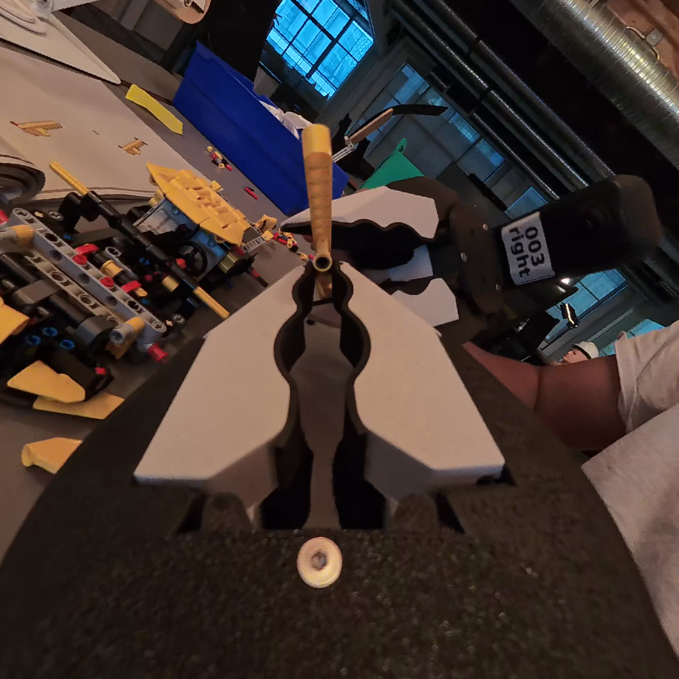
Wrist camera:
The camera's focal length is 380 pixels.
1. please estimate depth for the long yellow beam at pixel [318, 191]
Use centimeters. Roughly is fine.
11
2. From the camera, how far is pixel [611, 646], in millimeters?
48
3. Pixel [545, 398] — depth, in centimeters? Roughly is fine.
42
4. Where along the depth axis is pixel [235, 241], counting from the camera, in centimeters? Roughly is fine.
22
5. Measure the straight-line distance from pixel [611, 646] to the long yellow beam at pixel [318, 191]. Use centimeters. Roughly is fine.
11
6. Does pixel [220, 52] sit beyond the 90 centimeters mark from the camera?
Yes
